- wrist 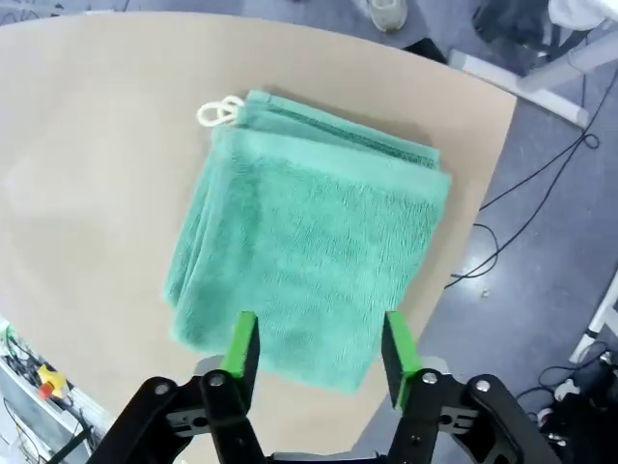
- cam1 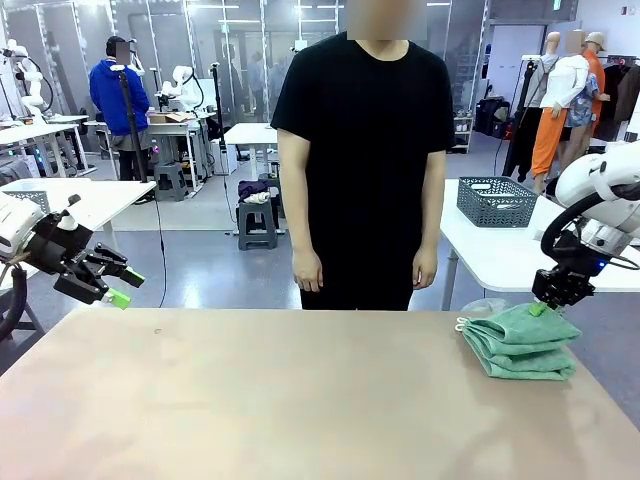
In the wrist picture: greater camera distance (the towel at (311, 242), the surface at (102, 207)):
the surface at (102, 207)
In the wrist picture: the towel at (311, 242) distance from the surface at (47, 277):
17.8 inches
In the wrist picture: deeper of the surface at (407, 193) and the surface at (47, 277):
the surface at (47, 277)
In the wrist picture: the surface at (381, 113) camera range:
9.9 inches
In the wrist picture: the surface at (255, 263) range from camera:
10.3 inches
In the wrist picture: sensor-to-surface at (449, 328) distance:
47.1 inches
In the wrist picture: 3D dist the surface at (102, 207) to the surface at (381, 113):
12.5 inches
